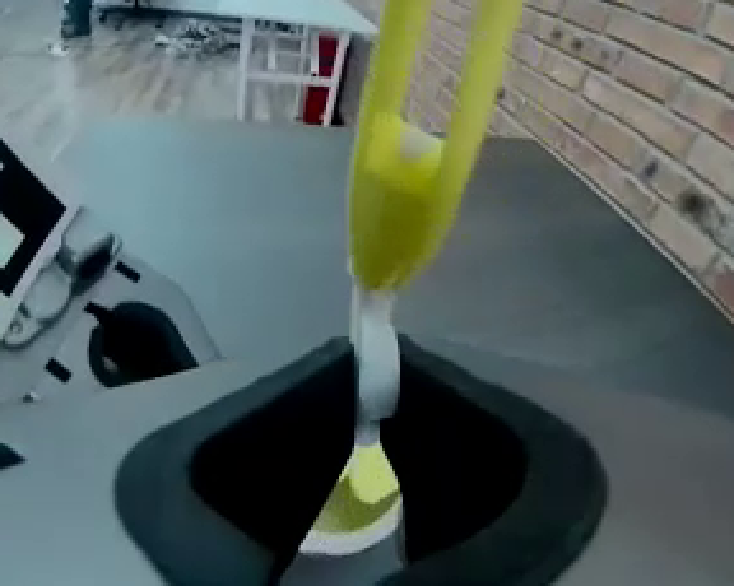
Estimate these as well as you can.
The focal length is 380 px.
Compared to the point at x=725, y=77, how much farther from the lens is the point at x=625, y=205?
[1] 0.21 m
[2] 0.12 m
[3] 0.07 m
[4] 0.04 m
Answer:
1
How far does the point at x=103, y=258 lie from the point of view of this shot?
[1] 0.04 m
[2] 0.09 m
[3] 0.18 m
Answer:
3
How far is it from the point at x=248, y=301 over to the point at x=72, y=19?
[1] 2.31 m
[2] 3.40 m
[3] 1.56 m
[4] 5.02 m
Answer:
2
